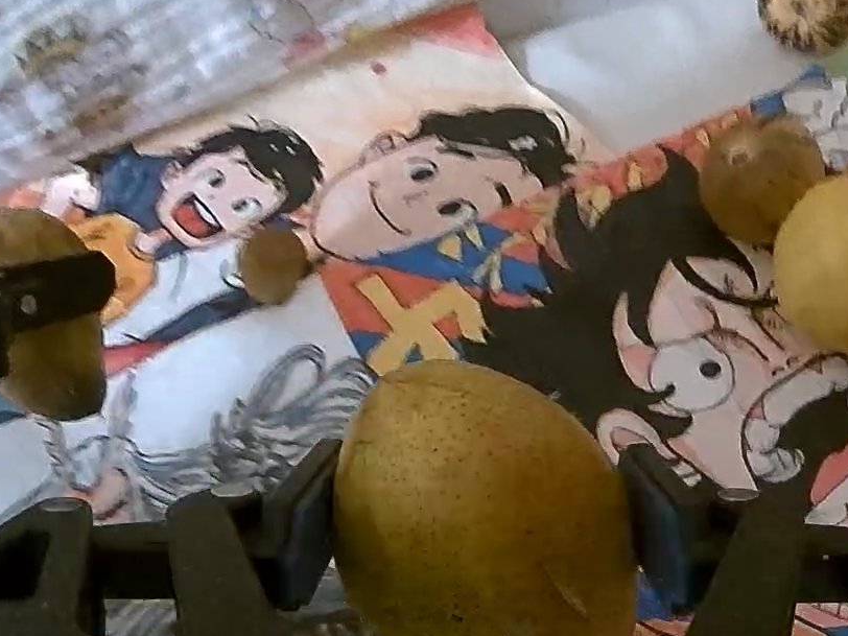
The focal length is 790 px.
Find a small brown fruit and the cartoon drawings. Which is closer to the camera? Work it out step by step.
Small brown fruit: pixel (273, 267), depth ≈ 28.4 cm
Cartoon drawings: pixel (434, 220), depth ≈ 31.4 cm
Depths: 28.4 < 31.4
Closer: small brown fruit
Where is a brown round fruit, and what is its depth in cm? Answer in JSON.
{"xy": [759, 179], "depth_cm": 26.2}
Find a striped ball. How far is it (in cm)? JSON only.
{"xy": [806, 10], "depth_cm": 34.7}
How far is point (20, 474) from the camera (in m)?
0.243
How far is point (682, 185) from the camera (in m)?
0.311
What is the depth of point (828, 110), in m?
0.332
